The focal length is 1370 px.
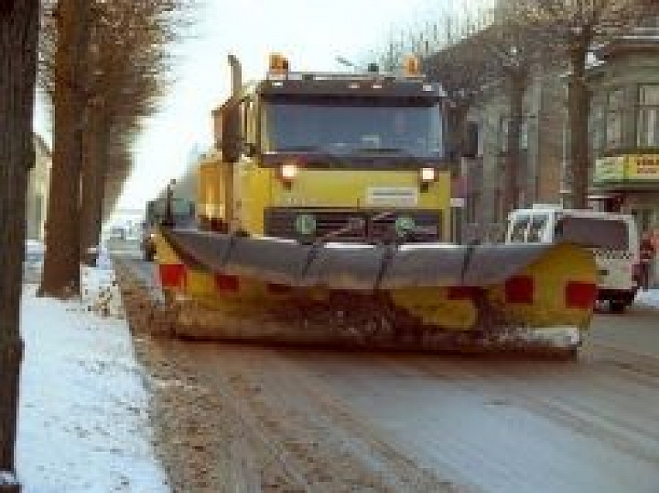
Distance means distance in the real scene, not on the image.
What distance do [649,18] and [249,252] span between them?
25413 mm

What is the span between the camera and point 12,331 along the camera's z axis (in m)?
5.32

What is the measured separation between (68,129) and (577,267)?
25.0ft

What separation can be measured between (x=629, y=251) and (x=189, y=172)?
322 inches

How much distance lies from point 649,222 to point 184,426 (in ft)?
112

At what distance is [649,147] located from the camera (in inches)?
1564

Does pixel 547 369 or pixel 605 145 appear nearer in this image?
pixel 547 369

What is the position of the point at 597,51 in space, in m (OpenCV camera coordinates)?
(7.37, -5.38, 37.62)

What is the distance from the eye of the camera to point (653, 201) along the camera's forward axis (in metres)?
40.7

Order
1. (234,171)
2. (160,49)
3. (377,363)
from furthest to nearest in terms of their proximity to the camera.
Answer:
(160,49) > (234,171) > (377,363)

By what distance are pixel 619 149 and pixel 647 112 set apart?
1.35 metres

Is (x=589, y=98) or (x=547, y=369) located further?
(x=589, y=98)

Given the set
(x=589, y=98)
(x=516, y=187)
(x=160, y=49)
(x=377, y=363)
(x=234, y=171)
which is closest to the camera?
(x=377, y=363)

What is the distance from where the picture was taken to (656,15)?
33.8 m

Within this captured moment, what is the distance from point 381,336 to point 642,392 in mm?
3080

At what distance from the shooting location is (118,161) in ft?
202

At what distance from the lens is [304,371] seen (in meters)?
12.2

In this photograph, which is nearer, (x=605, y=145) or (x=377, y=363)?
(x=377, y=363)

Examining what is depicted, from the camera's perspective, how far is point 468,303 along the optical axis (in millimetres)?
13625

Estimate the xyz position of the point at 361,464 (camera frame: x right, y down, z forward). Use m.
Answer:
(0.18, 1.23, 7.73)

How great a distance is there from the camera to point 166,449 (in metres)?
7.73

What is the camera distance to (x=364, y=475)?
741 cm

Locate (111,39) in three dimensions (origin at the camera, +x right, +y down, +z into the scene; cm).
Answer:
(-341, -325, 2144)
